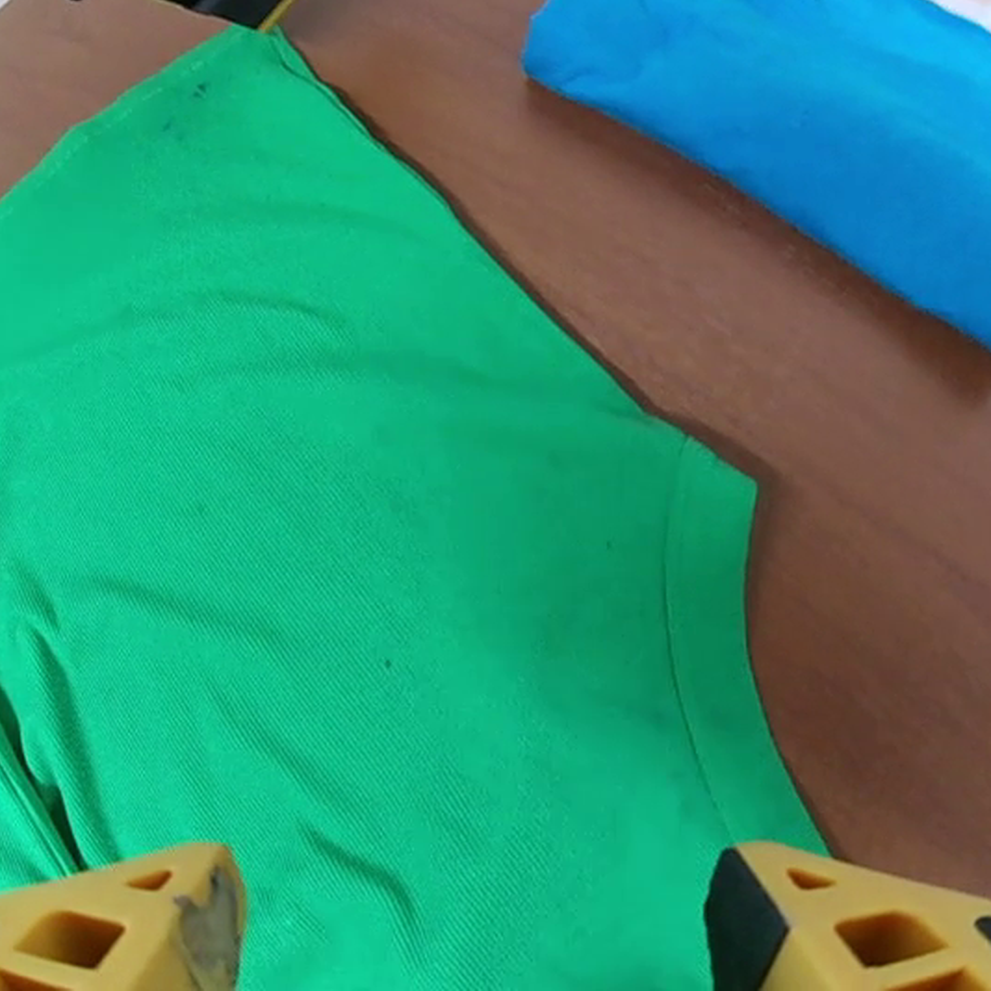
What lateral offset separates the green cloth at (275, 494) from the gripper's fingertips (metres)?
0.075 left

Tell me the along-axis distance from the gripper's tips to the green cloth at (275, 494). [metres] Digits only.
0.160

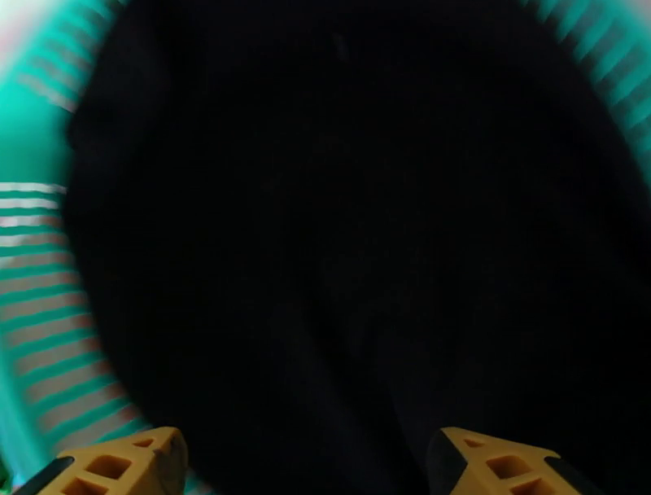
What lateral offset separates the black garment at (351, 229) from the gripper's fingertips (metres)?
0.013 right

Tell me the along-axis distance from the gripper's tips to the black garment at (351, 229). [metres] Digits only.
0.088

